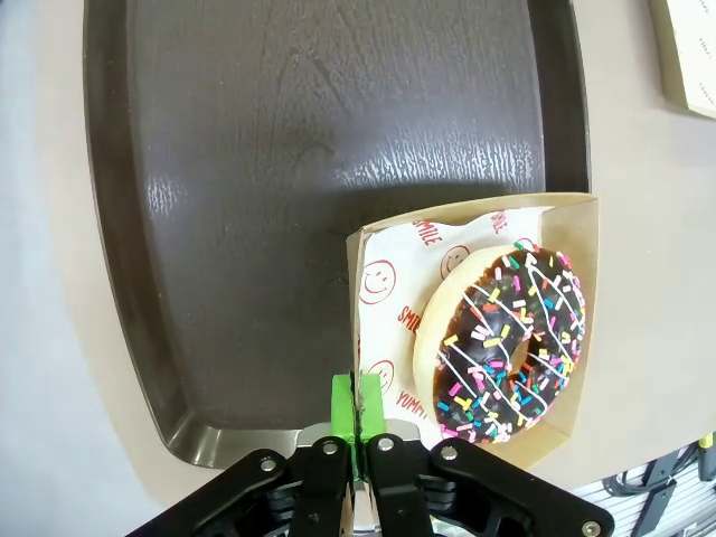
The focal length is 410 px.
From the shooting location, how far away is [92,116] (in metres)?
0.19

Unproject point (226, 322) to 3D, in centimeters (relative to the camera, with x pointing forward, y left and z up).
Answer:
(24.9, 8.4, -3.1)

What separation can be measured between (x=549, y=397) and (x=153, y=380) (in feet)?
0.80

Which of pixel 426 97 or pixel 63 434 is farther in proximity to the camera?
pixel 63 434

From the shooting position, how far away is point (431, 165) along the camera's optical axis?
22.3cm

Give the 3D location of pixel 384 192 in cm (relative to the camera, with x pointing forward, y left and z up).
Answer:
(22.7, -1.5, 4.6)

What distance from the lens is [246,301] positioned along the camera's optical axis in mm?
245

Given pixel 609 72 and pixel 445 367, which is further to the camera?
pixel 609 72

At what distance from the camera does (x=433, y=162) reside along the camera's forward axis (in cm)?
22.2

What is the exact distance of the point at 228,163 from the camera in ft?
0.72

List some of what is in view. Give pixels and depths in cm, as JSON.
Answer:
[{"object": "striped donut", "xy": [509, 340], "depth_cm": 15.7}]

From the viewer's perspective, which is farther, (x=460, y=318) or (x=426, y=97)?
(x=426, y=97)

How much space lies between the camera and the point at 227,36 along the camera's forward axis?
19.9 centimetres

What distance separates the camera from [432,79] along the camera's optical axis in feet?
0.68

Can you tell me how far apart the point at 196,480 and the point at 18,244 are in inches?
9.47

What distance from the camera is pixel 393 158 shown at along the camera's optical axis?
0.22 metres

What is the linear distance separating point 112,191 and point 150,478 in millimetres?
247

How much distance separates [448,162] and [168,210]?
0.556 feet
